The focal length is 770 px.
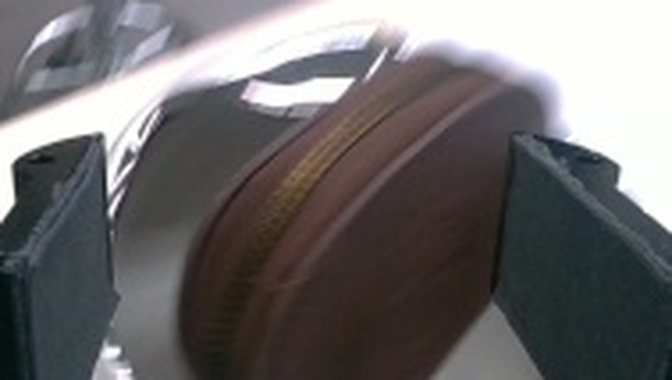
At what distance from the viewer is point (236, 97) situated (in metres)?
0.171

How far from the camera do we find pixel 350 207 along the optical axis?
0.470 ft

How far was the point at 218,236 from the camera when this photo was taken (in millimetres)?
150

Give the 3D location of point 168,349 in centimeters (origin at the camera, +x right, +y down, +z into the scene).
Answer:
(-3.5, 3.3, 15.8)

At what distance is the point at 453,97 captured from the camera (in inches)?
6.23

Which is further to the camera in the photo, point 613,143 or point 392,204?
point 613,143

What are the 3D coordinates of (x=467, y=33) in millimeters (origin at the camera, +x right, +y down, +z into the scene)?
(69, -84, 428)

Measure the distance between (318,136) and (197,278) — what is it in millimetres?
37

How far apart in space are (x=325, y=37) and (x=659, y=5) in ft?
1.149

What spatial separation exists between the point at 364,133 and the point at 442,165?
1.6 centimetres

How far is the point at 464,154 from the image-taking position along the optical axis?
0.158 metres

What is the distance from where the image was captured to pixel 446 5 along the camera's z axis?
0.455m

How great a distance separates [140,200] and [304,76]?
4.7cm

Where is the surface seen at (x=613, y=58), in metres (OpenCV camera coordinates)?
(0.143, -0.069, 0.423)

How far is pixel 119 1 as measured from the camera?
1190mm

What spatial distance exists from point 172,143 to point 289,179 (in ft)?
0.119

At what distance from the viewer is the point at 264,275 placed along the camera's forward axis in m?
0.142

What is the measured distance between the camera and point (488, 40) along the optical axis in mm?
423

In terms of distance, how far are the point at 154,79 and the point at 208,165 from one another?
24.3 centimetres
